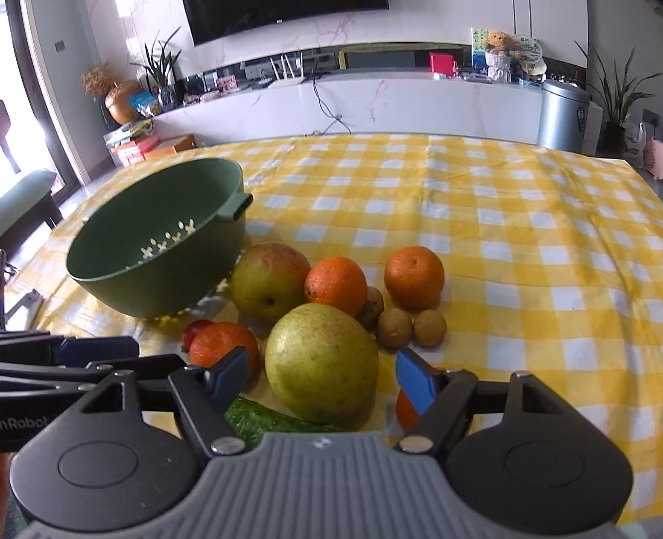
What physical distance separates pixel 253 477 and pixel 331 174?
415 mm

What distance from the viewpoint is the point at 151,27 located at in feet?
4.890

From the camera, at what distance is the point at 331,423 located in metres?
0.167

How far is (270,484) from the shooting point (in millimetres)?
44

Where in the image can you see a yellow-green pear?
(321, 363)

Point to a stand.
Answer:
[27, 308]

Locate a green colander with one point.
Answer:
[157, 250]

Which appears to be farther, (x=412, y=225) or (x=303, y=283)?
(x=412, y=225)

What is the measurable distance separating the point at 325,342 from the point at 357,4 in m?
1.827

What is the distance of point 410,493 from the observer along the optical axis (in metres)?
0.042

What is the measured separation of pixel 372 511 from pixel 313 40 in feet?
6.695

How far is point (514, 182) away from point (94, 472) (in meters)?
0.459

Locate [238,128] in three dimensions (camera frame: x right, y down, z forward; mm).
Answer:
(-567, -865, 1772)

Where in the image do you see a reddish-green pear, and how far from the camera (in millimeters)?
(270,282), 215 millimeters

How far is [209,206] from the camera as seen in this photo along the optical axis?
13.84 inches

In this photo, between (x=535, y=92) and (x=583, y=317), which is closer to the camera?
(x=583, y=317)

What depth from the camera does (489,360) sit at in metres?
0.199

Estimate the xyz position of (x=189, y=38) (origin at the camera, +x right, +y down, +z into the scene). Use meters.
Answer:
(-0.934, -1.561, 1.573)

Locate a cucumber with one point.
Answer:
(259, 417)

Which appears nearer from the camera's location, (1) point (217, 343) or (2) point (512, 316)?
(1) point (217, 343)

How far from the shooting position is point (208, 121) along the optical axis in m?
1.769

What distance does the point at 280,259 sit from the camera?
224 mm
